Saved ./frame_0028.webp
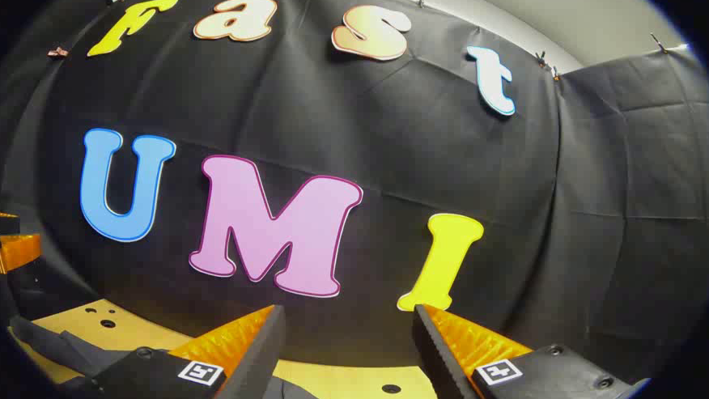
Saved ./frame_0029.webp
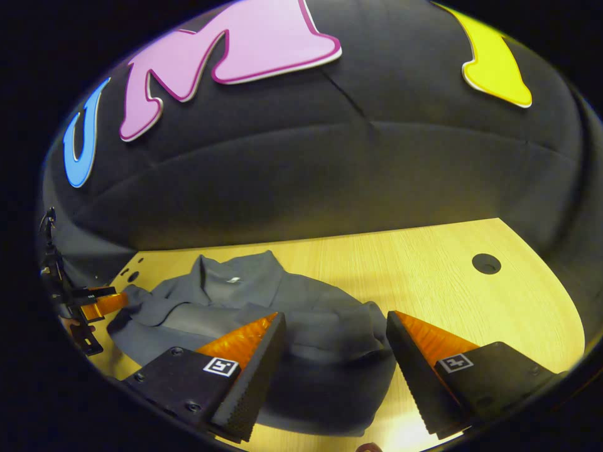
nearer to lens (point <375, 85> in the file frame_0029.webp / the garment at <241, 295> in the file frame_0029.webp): point <375, 85> in the file frame_0029.webp
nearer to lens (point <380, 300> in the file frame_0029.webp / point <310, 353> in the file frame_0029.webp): point <310, 353> in the file frame_0029.webp
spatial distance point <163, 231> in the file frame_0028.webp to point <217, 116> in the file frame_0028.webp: 33 centimetres
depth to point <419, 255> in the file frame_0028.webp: 59 centimetres
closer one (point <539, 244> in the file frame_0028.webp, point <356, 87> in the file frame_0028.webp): point <356, 87> in the file frame_0028.webp
